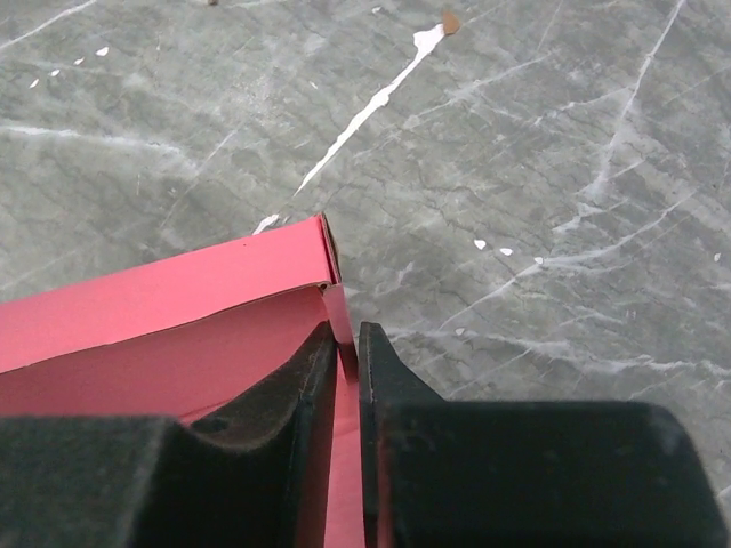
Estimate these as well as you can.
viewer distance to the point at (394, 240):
19 cm
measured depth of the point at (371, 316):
19 cm
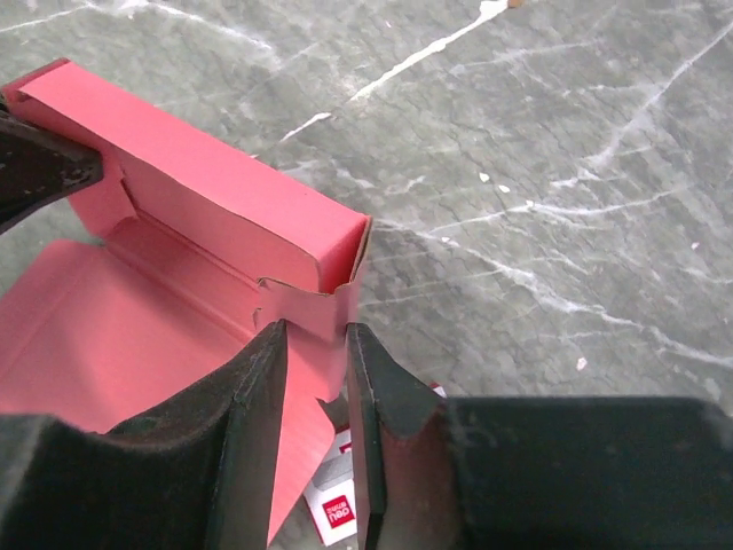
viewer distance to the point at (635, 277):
23 cm
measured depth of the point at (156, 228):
22 cm
